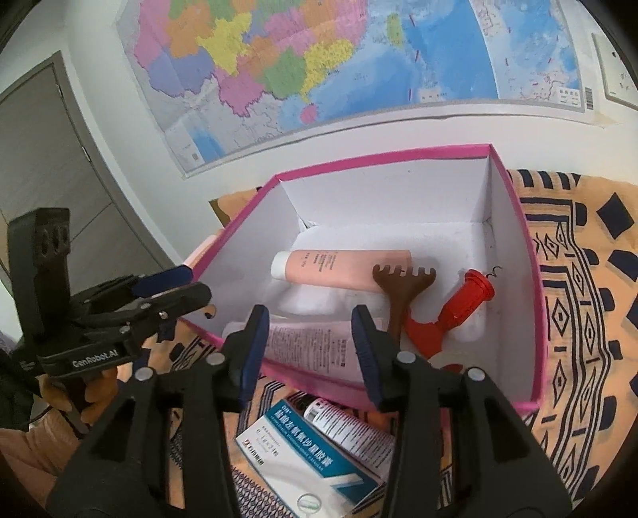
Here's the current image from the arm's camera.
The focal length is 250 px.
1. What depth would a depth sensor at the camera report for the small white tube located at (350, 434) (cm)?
about 14.5 cm
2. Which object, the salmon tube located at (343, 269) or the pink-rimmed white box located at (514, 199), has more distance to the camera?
the salmon tube
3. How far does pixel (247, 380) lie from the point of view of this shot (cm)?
about 7.2 cm
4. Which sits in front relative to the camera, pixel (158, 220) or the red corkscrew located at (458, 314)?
the red corkscrew located at (458, 314)
